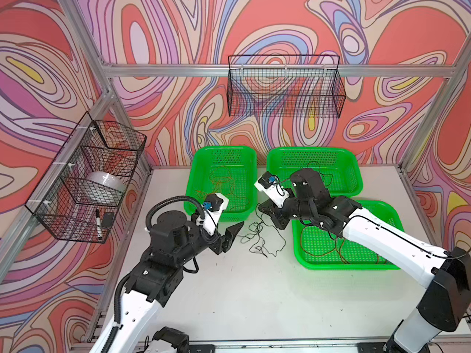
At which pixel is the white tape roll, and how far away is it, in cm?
(100, 185), 70.7 cm
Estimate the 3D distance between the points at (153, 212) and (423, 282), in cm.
49.0
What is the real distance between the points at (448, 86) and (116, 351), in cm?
122.0
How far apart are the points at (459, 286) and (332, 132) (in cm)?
81.1
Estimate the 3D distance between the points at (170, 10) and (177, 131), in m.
0.447
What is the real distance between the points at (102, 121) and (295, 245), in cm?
71.6
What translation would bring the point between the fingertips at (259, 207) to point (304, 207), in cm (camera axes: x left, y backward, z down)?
-11.0, 13.4, -0.8
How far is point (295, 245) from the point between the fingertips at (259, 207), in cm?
19.8
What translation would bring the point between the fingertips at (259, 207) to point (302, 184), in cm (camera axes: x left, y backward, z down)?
-10.1, 17.5, -6.3
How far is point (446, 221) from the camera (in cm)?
100.5
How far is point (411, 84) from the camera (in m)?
1.004
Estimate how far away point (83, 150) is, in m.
0.768
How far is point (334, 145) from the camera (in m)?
1.217
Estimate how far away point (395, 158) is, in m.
1.277
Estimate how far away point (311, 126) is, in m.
1.140
